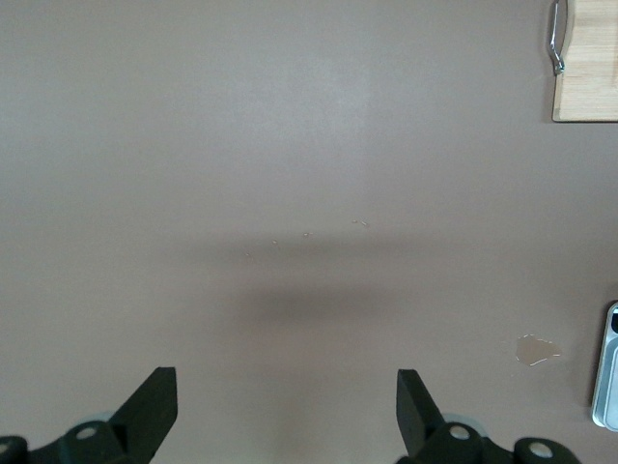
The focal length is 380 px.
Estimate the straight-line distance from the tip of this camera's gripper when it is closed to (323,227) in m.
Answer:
0.383

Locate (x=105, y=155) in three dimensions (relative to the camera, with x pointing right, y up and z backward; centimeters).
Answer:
(-29.1, 11.4, -52.4)

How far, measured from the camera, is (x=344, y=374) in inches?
22.98

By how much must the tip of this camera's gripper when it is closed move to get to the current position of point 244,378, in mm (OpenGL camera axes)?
(-96, -162, -423)

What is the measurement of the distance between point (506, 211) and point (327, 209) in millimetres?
254

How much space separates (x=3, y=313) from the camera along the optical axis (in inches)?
22.57

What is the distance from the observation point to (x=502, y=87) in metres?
0.498

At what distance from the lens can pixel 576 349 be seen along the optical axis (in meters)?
0.569

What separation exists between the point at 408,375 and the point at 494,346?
1.653ft

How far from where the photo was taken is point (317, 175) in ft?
1.723

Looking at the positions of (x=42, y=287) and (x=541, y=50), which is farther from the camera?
(x=42, y=287)

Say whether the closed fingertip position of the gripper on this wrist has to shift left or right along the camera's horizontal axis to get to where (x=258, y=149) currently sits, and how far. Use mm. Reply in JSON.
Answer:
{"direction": "left", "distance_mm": 64}

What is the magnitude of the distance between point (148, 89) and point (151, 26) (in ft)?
0.260

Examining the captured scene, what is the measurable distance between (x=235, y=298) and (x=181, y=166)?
8.11 inches

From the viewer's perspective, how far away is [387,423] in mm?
600

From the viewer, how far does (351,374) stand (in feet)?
1.914

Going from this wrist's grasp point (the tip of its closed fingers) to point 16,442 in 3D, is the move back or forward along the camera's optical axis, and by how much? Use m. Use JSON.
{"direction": "back", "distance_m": 0.066}

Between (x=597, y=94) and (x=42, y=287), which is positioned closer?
(x=597, y=94)

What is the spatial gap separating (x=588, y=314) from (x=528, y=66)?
37.3 centimetres

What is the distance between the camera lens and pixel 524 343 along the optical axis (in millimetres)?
569

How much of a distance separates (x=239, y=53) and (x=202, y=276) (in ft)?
1.039

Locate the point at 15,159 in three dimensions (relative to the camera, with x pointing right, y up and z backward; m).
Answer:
(-0.421, 0.110, -0.527)

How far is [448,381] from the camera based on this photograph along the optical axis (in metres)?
0.583

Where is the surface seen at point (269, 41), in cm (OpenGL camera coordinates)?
(-5.6, 25.7, -49.1)

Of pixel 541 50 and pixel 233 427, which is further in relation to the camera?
pixel 233 427
